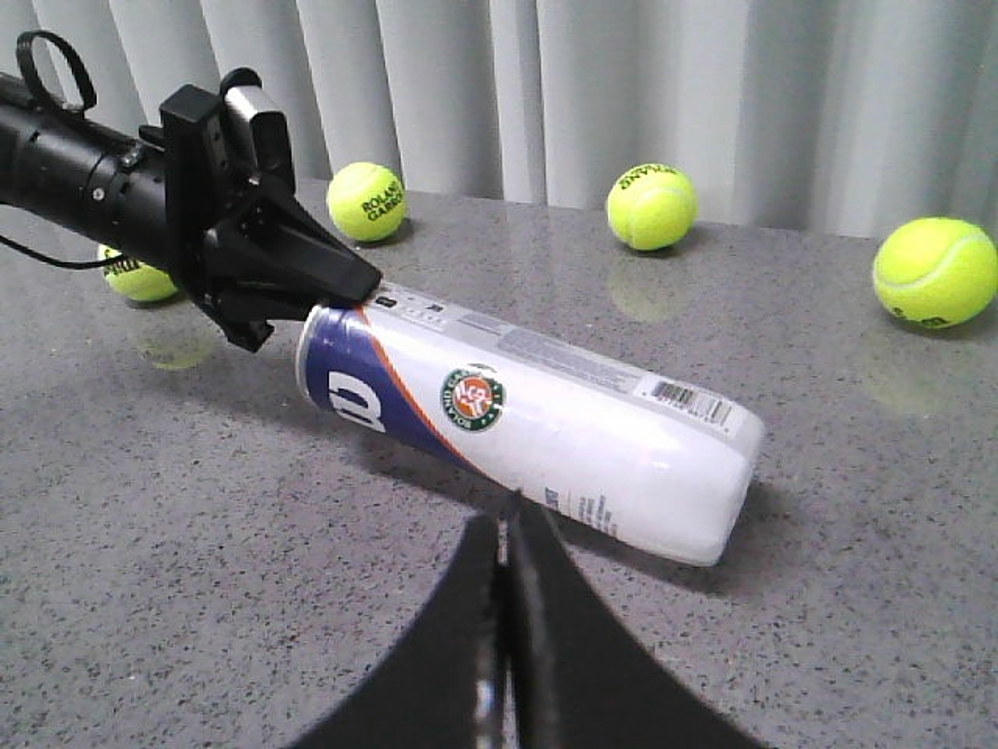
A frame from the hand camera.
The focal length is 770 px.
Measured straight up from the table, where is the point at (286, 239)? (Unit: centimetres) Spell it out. Twelve centimetres.
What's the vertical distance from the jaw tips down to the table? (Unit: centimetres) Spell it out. Seventeen centimetres.
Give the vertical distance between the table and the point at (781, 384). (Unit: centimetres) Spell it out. Zero centimetres.
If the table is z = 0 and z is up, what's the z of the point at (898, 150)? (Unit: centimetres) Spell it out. Six centimetres.
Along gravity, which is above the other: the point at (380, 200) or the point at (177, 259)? The point at (177, 259).
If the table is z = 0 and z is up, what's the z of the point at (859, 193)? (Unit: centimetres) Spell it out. Three centimetres.
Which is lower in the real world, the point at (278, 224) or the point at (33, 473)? The point at (33, 473).
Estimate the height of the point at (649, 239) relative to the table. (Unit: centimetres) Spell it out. Two centimetres.
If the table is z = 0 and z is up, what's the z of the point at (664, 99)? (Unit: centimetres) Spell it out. Nine centimetres.
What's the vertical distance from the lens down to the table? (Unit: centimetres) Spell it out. Twenty-six centimetres.
